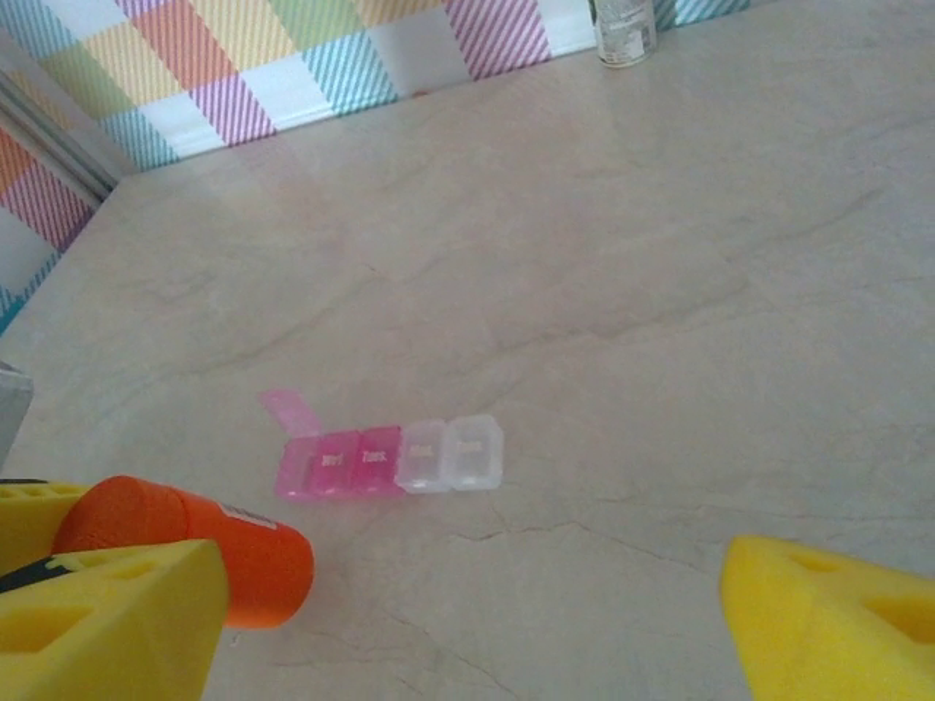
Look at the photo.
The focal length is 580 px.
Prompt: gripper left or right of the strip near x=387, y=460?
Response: right

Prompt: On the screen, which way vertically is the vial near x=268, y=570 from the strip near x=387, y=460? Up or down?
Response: down

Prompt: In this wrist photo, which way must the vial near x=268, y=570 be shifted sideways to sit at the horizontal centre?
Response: right

